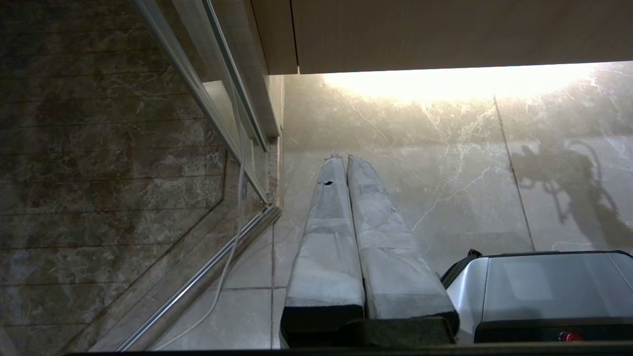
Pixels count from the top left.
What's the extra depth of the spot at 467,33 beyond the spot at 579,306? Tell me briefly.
Around 10 centimeters, I think.
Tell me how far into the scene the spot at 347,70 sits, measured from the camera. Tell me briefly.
Looks like 63 centimeters.
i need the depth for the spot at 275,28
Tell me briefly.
Depth: 53 centimeters.
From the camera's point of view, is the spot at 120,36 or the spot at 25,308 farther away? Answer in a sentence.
The spot at 120,36 is more distant.
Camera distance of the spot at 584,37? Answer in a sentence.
It's about 56 centimeters away.
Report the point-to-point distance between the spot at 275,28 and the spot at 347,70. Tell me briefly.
17 centimeters
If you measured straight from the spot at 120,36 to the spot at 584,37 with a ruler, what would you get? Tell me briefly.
Best guess: 110 centimeters.
